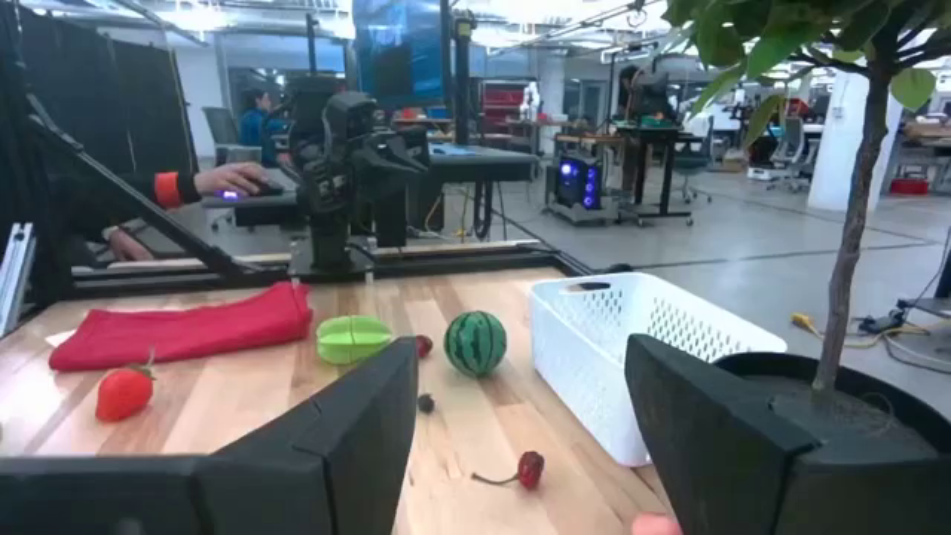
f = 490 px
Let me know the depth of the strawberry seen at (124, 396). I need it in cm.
39.9
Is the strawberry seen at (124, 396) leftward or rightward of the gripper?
left
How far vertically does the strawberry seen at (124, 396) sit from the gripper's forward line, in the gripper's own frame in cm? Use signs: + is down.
+18.2
